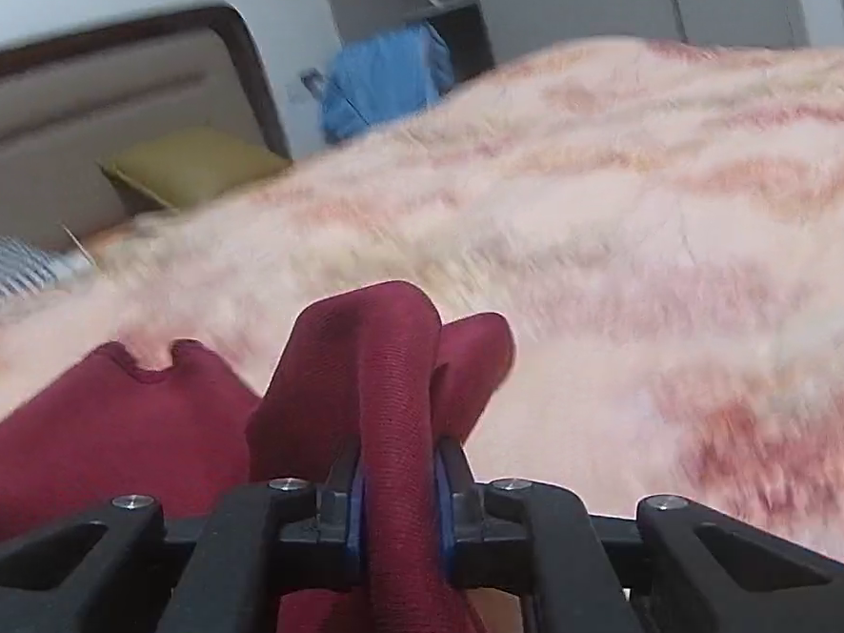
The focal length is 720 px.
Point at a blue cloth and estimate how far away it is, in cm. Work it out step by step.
Pixel: (393, 74)
Edges: (320, 102), (448, 53)
Size in pixels = √((448 − 320)² + (102 − 53)²) = 137 px
Real size ≈ 53.5 cm
Distance from the camera = focal length × real size ÷ size in pixels = 720 × 53.5 ÷ 137 = 281.2 cm
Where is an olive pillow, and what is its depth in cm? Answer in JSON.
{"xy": [182, 170], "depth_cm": 171.4}
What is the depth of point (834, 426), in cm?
24.7
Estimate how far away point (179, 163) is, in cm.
174.3
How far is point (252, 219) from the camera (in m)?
1.003
